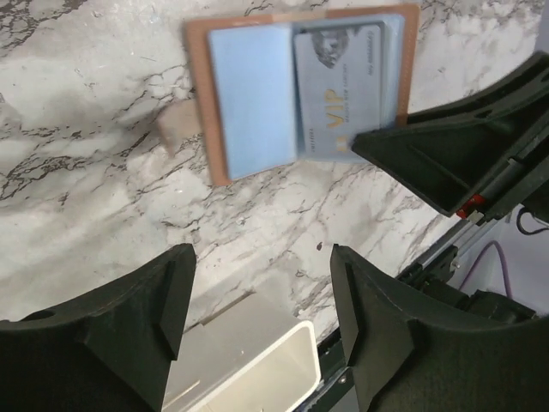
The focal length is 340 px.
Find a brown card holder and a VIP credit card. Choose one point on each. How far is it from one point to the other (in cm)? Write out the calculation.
Brown card holder: at (197, 29), depth ≈ 19.2 cm
VIP credit card: at (338, 60), depth ≈ 21.3 cm
Offset in the image plane ≈ 8.5 cm
Depth offset = 21.3 − 19.2 = 2.1 cm
Straight-line distance = √(offset in the image plane² + depth offset²) = √(8.5² + 2.1²) = 8.8 cm
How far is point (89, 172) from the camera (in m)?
0.19
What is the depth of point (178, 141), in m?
0.21
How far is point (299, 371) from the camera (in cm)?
30.6
